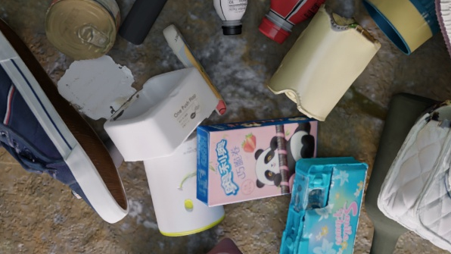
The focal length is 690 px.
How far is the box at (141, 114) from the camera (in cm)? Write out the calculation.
Opposite edges: (65, 98), (218, 99)
Physical size across the line of sight ~ 18.0 cm
Size in pixels = sqrt((218 - 65)**2 + (99 - 98)**2) = 153 px
Depth = focal length * physical size / size in pixels = 690 * 18.0 / 153 = 81.2 cm
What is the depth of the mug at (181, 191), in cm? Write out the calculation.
Opposite edges: (176, 148), (207, 229)
Physical size across the line of sight ~ 10.5 cm
Size in pixels = sqrt((207 - 176)**2 + (229 - 148)**2) = 87 px
Depth = focal length * physical size / size in pixels = 690 * 10.5 / 87 = 83.3 cm
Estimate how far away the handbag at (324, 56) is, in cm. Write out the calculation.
Opposite edges: (359, 24), (297, 109)
Physical size across the line of sight ~ 11.9 cm
Size in pixels = sqrt((359 - 297)**2 + (109 - 24)**2) = 105 px
Depth = focal length * physical size / size in pixels = 690 * 11.9 / 105 = 78.2 cm
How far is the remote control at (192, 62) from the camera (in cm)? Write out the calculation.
Opposite edges: (166, 27), (223, 114)
Physical size across the line of sight ~ 12.7 cm
Size in pixels = sqrt((223 - 166)**2 + (114 - 27)**2) = 104 px
Depth = focal length * physical size / size in pixels = 690 * 12.7 / 104 = 84.3 cm
